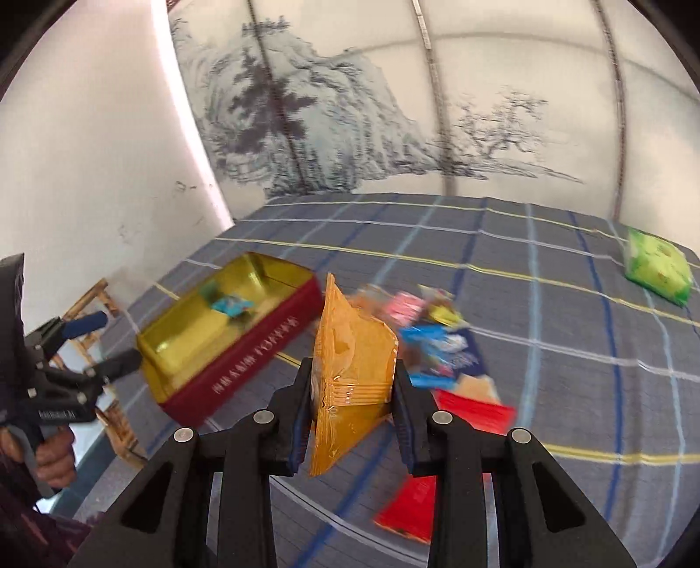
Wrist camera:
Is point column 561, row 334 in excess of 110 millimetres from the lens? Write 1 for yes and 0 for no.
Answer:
1
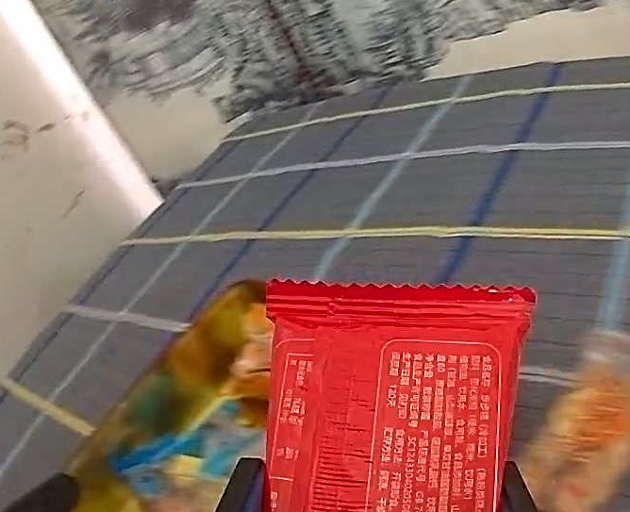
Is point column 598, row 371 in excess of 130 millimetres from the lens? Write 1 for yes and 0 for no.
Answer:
1
